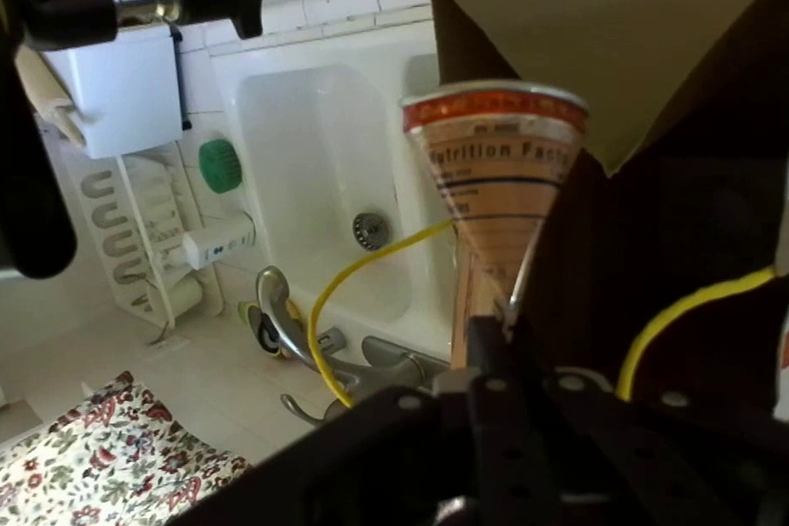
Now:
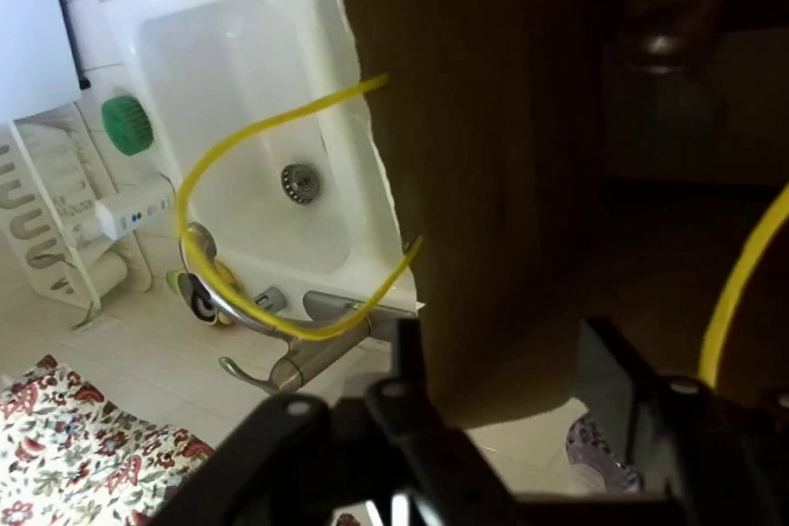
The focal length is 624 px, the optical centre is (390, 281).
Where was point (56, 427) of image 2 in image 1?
[127, 440]
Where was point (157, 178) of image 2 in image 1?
[240, 215]
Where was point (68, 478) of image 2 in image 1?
[133, 490]
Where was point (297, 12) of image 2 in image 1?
[385, 85]
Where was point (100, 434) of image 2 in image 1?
[165, 451]
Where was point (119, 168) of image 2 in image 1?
[207, 202]
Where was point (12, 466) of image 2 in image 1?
[85, 472]
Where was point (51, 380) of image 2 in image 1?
[128, 396]
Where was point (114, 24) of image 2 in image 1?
[219, 77]
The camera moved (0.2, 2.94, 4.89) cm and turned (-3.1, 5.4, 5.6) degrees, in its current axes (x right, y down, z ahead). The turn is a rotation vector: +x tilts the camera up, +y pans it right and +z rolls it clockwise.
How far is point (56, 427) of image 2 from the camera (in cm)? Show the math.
Match in image 1: (127, 440)
Lens distortion: small
Without the rotation = (127, 440) rotated by (3.1, -5.4, -5.6) degrees = (75, 439)
Disparity in x = 75 - 56 = 19 px
Pixels from centre = 75 - 390 = -315 px
Depth = (focal length * move right - pixels from centre * move ahead) / disparity = (624 * 0.2 - (-315) * 4.89) / 19 = (124.8 - (-1540.35)) / 19 = 1665.15 / 19 = 87.6 cm
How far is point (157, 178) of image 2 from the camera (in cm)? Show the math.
Match in image 1: (240, 215)
Lens distortion: small
Without the rotation = (240, 215) rotated by (3.1, -5.4, -5.6) degrees = (167, 197)
Disparity in y = 197 - 178 = 19 px
Pixels from centre = 197 - 281 = -84 px
Depth = (focal length * move down - pixels from centre * move ahead) / disparity = (624 * 2.94 - (-84) * 4.89) / 19 = (1834.56 - (-410.76)) / 19 = 2245.32 / 19 = 118.2 cm
